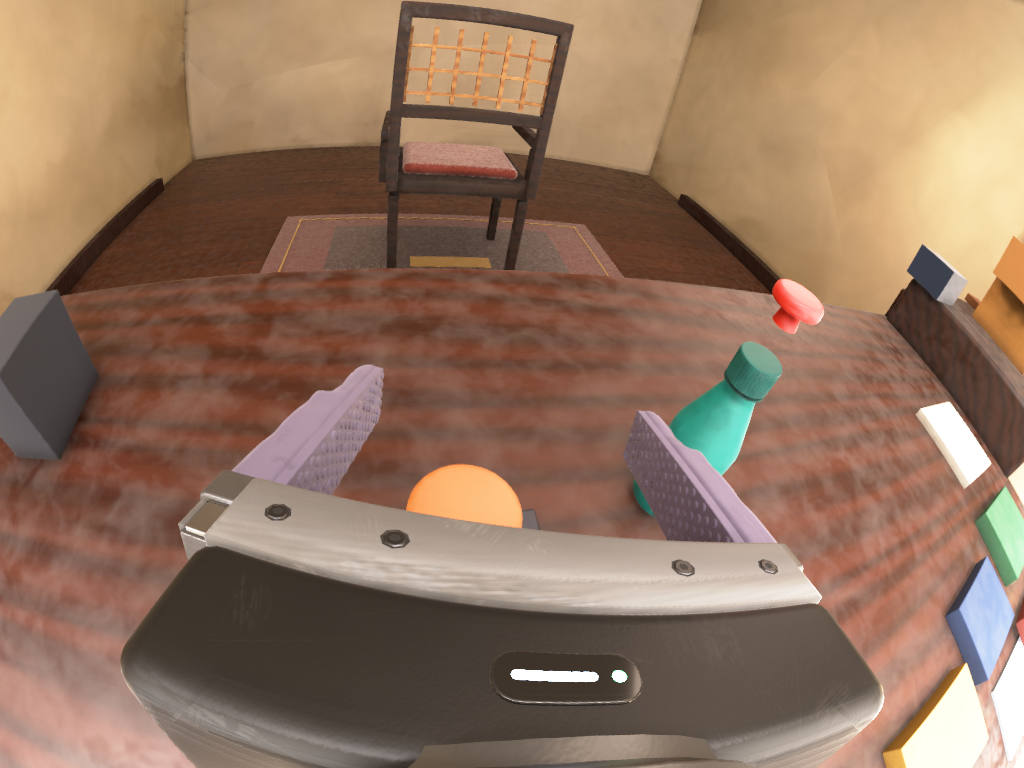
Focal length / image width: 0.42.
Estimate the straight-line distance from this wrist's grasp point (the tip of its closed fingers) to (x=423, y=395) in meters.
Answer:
0.236

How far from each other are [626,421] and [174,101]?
14.080 feet

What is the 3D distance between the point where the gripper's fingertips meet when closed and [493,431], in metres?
0.209

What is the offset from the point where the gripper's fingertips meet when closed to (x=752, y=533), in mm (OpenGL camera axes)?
(67, -27, 85)

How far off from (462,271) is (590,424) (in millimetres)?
286

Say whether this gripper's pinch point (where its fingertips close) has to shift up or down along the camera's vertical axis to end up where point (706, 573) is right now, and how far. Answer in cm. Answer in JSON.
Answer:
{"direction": "down", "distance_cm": 2.1}

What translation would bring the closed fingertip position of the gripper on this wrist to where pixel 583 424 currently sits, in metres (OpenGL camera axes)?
(0.071, -0.026, -0.231)

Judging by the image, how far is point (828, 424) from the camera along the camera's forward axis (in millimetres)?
490

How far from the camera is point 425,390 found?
41.1cm

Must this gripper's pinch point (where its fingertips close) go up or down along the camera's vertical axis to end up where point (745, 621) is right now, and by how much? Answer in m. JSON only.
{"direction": "down", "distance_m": 0.025}

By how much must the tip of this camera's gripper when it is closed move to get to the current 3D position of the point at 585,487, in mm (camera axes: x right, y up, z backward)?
(65, -77, -179)

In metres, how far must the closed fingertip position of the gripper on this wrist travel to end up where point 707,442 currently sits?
0.174

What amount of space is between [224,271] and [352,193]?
113.6 centimetres

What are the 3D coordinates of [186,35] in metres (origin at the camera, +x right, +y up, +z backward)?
(-2.802, 3.000, -2.077)

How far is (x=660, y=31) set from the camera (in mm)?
2995

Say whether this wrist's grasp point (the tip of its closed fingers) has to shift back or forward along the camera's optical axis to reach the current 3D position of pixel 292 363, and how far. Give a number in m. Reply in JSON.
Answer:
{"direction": "forward", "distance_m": 0.218}

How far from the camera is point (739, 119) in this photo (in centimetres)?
277.5

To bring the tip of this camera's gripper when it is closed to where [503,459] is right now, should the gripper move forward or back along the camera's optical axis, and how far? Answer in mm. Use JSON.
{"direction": "forward", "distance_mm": 186}

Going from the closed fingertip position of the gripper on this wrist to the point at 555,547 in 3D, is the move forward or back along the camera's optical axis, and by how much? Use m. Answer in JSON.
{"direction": "back", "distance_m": 0.115}

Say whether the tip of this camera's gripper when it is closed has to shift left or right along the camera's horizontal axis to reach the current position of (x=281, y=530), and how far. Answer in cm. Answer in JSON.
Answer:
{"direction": "left", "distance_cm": 3.5}
